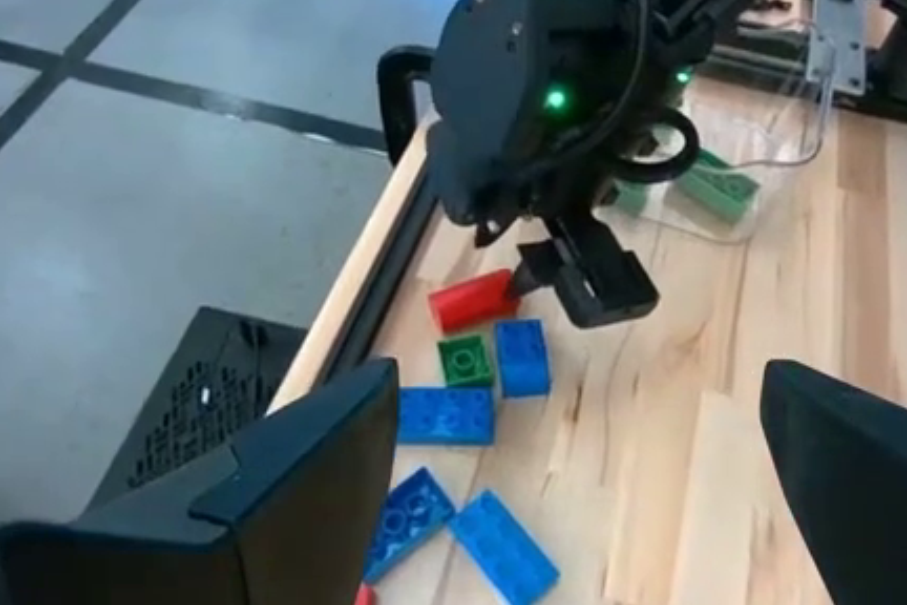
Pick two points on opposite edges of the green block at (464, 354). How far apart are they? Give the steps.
Real size ~ 3.5 cm
Opposite edges: (461, 336), (470, 386)
Size in the image = sqrt((470 - 461)**2 + (386 - 336)**2) = 51 px
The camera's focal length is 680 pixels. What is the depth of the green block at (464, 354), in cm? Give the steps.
Distance from the camera = focal length * real size / size in the image = 680 * 3.5 / 51 = 46.7 cm
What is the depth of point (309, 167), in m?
1.650
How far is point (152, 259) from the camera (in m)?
1.486
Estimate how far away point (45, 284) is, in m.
1.435
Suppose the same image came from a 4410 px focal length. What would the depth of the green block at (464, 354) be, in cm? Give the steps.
Distance from the camera = focal length * real size / size in the image = 4410 * 3.5 / 51 = 302.6 cm
